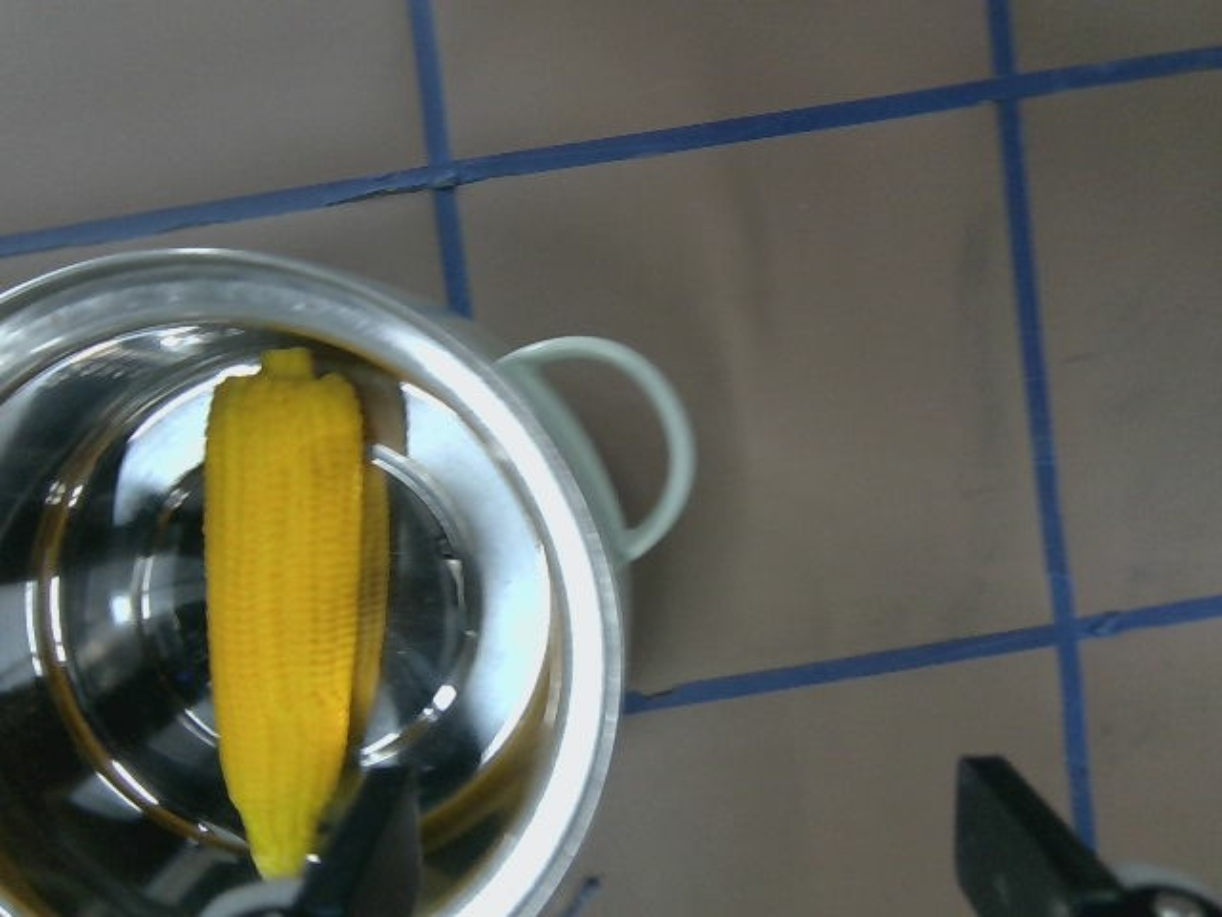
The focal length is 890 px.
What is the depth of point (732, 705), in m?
0.393
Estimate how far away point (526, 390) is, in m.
0.257
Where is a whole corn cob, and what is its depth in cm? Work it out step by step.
Position in the image: (294, 511)
Edges: (295, 350), (295, 872)
Size in the image = 872 - 350 = 522 px
Actual size ≈ 18.4 cm
Depth = focal length × actual size / size in the image = 890 × 18.4 / 522 = 31.4 cm
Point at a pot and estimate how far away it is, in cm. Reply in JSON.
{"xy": [516, 545], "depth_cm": 33.4}
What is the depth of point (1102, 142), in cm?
37.8
